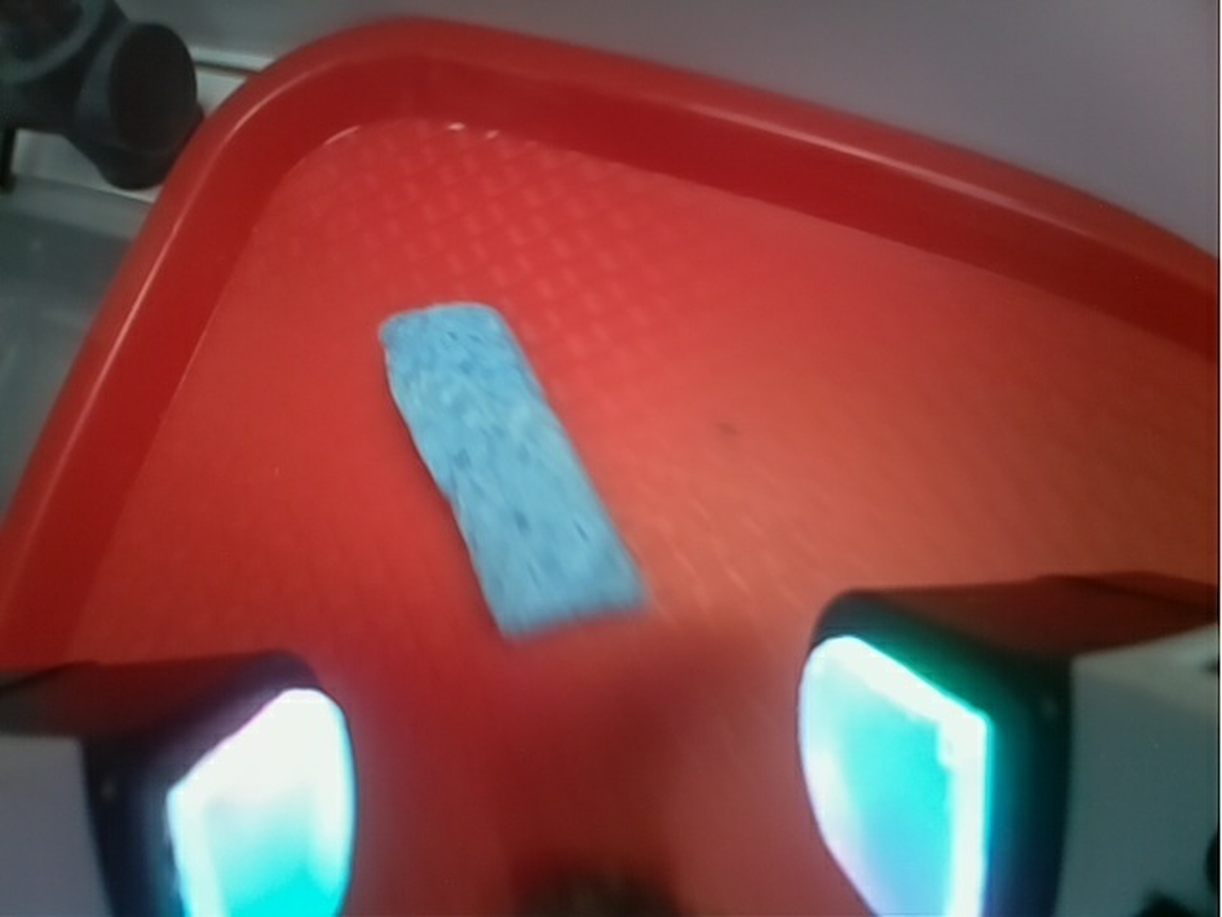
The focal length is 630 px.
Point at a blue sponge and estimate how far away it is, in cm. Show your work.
Position in the image: (548, 554)
Edge pixels: (435, 308), (577, 617)
Size in the image = √((577 - 435)² + (617 - 308)²) = 340 px
Actual size ≈ 6.5 cm
Distance = focal length · actual size / size in the image = 630 · 6.5 / 340 = 12.0 cm
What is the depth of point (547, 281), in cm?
14.6
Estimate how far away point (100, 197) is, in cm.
16.5
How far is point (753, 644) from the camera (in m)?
0.127
